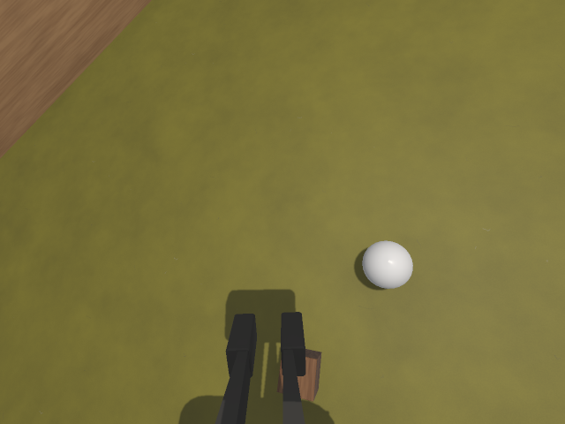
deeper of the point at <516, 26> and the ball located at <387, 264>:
The point at <516, 26>.
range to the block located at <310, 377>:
20.3 cm.
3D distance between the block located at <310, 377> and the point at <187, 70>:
42.4 cm.
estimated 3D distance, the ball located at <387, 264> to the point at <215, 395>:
20.0 cm.
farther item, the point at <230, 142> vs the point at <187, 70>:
The point at <187, 70>.
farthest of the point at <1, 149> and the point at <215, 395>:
The point at <1, 149>.
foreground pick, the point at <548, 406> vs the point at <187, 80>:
The point at <548, 406>.
